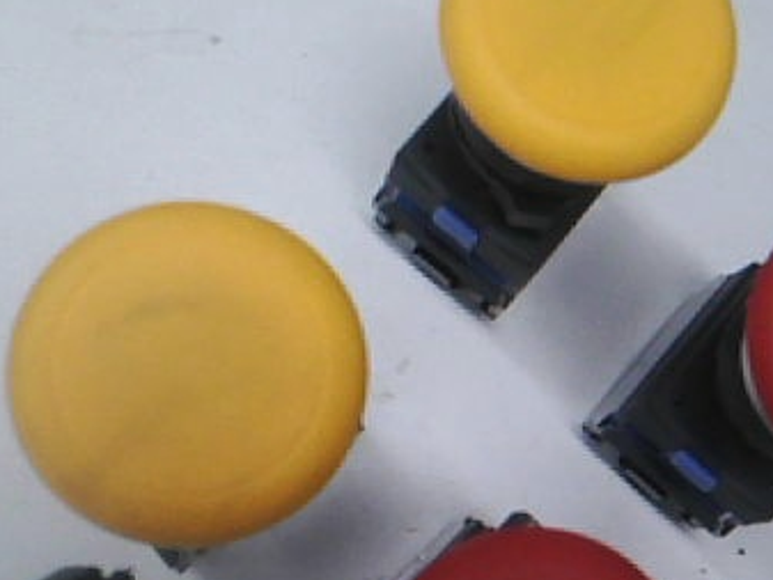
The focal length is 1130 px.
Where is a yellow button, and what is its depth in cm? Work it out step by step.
Pixel: (189, 363)
Endpoints: (10, 374), (365, 374)
Span in the image = 365 - 10 = 355 px
Real span: about 3.7 cm
Depth = focal length * real span / span in the image = 1130 * 3.7 / 355 = 11.8 cm
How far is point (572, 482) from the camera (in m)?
0.208
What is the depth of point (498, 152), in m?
0.153
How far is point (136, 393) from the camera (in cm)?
12.2
